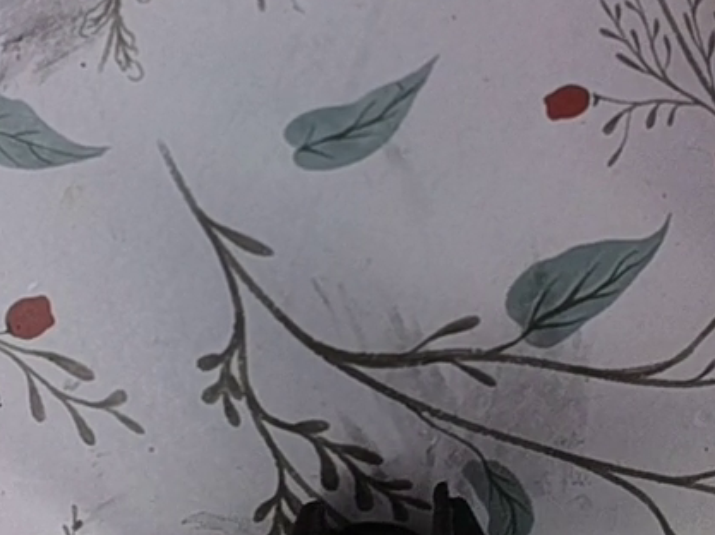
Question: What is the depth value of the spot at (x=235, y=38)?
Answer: I'd estimate 9 centimeters.

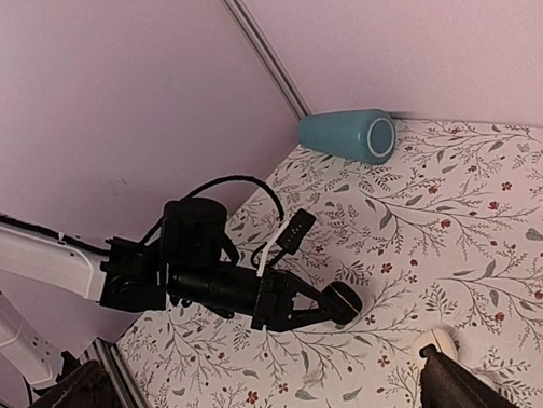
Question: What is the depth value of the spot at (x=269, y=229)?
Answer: I'd estimate 68 centimeters.

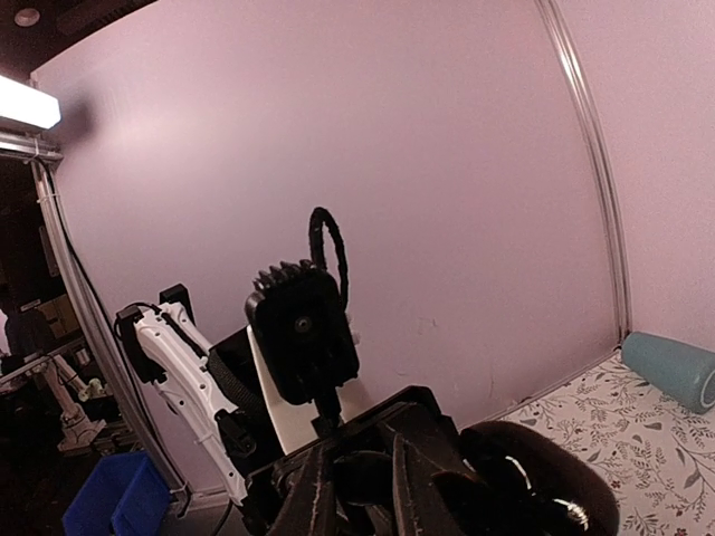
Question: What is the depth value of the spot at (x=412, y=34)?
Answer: I'd estimate 59 centimeters.

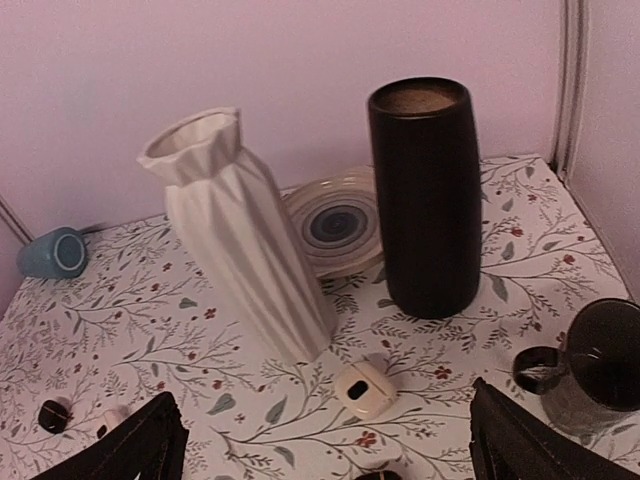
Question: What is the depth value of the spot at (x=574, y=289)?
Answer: I'd estimate 29 centimeters.

